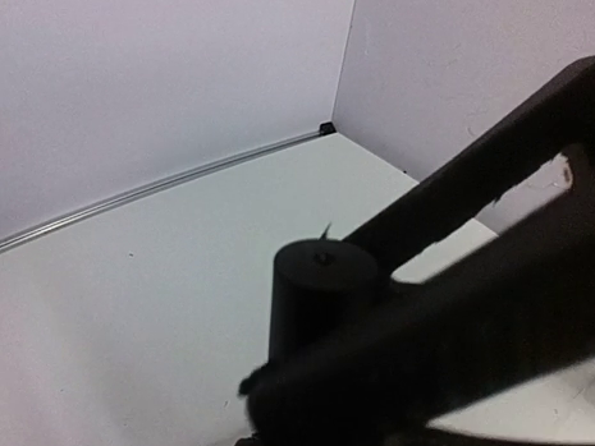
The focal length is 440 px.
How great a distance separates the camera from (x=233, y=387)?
38.7 centimetres

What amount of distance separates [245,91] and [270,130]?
0.358ft

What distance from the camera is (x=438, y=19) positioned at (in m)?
0.624

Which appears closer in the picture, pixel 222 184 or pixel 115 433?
pixel 115 433

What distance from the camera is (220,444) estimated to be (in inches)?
13.42

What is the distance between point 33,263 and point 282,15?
513 millimetres

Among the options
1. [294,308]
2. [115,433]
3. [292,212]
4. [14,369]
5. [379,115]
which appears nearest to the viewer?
[294,308]

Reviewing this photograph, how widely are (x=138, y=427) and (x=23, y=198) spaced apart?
13.85 inches

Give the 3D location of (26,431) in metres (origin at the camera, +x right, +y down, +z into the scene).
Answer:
(-0.247, 0.186, 0.311)

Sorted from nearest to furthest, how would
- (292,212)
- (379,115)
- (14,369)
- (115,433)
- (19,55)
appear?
(115,433), (14,369), (19,55), (292,212), (379,115)

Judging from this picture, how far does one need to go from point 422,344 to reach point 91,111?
0.575 m

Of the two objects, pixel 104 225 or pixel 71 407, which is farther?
pixel 104 225

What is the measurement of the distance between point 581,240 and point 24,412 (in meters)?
0.440

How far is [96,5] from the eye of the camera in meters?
0.444

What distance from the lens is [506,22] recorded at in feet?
1.783

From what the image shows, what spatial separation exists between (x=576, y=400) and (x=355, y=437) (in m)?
0.506

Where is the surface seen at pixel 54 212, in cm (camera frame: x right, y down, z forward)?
(-34.2, -1.6, 54.9)

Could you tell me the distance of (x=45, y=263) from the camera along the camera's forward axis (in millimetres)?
472

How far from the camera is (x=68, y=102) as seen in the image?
0.487m

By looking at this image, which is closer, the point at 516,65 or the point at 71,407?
the point at 71,407

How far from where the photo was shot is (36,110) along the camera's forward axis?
1.513 ft

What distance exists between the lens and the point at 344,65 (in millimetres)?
801

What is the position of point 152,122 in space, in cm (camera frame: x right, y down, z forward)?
(-20.8, -14.5, 59.3)
